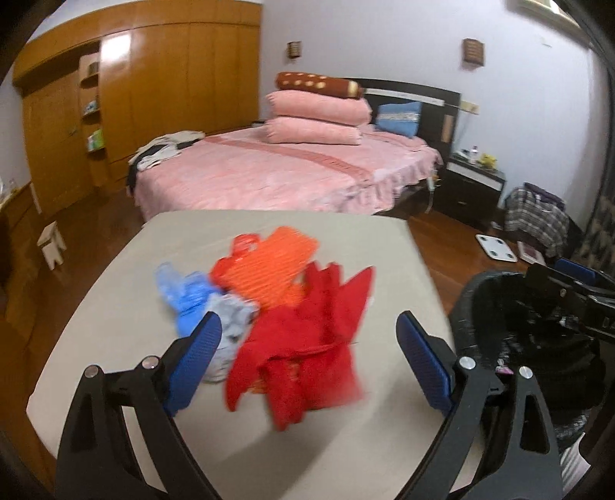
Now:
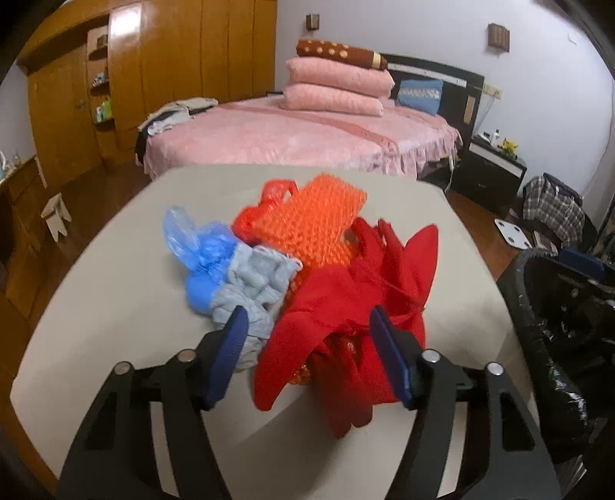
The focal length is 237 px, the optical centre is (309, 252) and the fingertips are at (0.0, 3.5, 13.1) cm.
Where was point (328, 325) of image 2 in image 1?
[272, 351]
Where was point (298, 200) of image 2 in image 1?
[258, 253]
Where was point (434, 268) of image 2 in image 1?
[364, 305]
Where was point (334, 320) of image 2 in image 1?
[277, 348]
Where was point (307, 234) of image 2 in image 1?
[264, 282]
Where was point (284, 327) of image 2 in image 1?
[241, 352]
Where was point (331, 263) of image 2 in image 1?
[282, 304]
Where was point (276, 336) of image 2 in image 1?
[237, 359]
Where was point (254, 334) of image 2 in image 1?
[222, 356]
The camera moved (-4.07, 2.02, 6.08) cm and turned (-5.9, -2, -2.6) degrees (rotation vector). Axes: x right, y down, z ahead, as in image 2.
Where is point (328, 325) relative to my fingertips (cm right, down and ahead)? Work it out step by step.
Same point in image 1: (272, 351)
Lens distortion: too large to triangulate
Depth by eye ~ 13.5 cm
Right of the camera = (x - centre x) * depth / focal length = (328 - 309) * 13.5 / 237 = 1.1 cm
Down from the camera = (y - centre y) * depth / focal length = (325 - 252) * 13.5 / 237 = 4.2 cm
Offset = (right, down, depth) - fingertips = (1.1, 4.2, 13.5) - (0.0, 3.5, 13.1) = (1.1, 0.7, 0.4) cm
Would the fingertips close on that exact spot? yes
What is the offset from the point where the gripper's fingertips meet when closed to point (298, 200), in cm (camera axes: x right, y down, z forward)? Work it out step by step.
Same point in image 1: (258, 253)
Lens distortion: small
Without the rotation = (258, 253) rotated by (5.9, 2, 2.6) degrees = (267, 226)
Disparity in x = 267 - 298 = -31 px
Pixels from centre = 267 - 309 = -42 px
Depth = (focal length * move right - pixels from centre * move ahead) / disparity = (237 * (-4.07) - (-42) * 6.08) / (-31) = (-964.59 - (-255.36)) / (-31) = -709.23 / (-31) = 22.9 cm
Right of the camera ~ -1.1 cm
Down from the camera ~ -5.2 cm
Offset = (right, down, depth) - fingertips = (-1.1, -5.2, 22.9) - (0.0, 3.5, 13.1) = (-1.1, -8.7, 9.8) cm
Would the fingertips close on that exact spot? no
